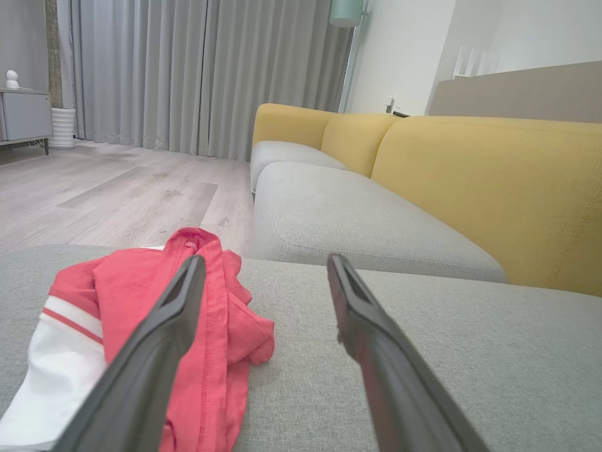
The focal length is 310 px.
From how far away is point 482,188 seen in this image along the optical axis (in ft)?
3.07

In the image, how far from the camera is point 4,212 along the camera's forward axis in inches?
47.04

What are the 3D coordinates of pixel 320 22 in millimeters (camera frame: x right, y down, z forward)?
(200, -2114, 3278)

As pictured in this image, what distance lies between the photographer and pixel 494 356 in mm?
310

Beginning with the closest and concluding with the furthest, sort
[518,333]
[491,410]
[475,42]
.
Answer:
[491,410], [518,333], [475,42]

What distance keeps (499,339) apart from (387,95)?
2344 mm

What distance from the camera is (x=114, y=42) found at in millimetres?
2961

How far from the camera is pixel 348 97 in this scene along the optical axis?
3253 mm

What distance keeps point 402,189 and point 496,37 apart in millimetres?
1082

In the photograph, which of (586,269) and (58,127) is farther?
(58,127)

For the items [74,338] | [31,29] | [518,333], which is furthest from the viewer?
[31,29]

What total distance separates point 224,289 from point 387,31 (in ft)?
9.42

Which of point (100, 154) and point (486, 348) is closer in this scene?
point (486, 348)

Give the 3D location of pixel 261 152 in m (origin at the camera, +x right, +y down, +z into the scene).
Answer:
(-0.271, -0.493, 2.081)

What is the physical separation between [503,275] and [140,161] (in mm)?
2764

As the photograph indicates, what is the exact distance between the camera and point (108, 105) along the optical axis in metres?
3.13

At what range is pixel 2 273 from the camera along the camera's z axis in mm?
306

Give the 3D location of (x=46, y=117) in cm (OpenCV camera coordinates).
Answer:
(-197.9, -85.6, 217.0)

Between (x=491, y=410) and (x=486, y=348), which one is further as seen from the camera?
(x=486, y=348)

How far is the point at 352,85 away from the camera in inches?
125.43

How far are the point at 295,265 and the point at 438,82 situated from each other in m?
1.79

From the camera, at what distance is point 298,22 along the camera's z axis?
3238 millimetres

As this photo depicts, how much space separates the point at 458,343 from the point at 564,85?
3.966 ft
